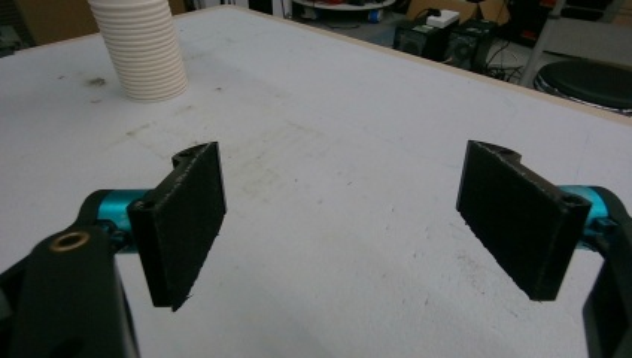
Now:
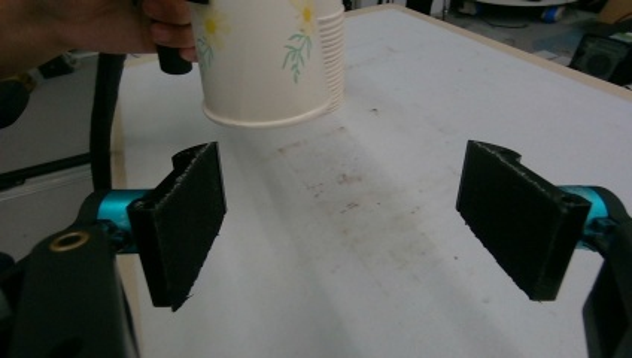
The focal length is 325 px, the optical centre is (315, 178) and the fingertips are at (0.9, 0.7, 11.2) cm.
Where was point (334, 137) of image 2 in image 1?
[183, 116]
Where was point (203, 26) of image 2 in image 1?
out of view
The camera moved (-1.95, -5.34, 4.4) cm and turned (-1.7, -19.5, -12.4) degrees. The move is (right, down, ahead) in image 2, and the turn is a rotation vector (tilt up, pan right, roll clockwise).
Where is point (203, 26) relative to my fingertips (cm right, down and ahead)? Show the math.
Match in image 1: out of view, so can't triangulate
Depth by eye ≈ 14.3 cm
Right of the camera = (x - centre x) · depth / focal length = (203 - 315) · 14.3 / 325 = -4.9 cm
Down from the camera = (y - centre y) · depth / focal length = (26 - 178) · 14.3 / 325 = -6.7 cm
From the fingertips = (right, down, depth) - fingertips = (-4.9, -6.7, 14.3) - (0.9, 0.7, 11.2) = (-5.8, -7.4, 3.1) cm
Between the fingers? no
